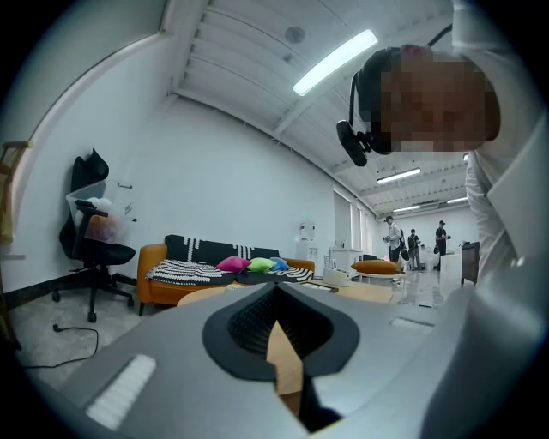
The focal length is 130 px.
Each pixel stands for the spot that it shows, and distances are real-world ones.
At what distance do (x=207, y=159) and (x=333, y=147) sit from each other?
2.64m

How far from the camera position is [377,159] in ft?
7.82

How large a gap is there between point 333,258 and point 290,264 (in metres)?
1.64

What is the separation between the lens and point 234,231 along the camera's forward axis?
67.62 inches

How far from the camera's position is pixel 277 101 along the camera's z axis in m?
1.73

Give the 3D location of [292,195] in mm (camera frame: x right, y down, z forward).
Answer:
(325, -470, 2475)

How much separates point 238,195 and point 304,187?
1.52m

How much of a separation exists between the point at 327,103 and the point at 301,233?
2343mm

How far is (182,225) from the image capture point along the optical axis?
1.34 metres

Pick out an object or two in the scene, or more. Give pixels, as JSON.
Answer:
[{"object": "orange sofa", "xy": [153, 261]}]

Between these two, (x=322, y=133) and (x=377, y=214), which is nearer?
(x=322, y=133)

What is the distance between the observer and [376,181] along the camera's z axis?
3561mm

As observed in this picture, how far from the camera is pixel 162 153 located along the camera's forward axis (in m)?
1.25

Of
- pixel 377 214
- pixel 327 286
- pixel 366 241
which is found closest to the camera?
pixel 327 286

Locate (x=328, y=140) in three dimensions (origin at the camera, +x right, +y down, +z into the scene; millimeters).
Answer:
(1139, -1711, 2434)

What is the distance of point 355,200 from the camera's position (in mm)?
4623

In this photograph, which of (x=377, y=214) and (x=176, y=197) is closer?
(x=176, y=197)

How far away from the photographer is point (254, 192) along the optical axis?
1996mm
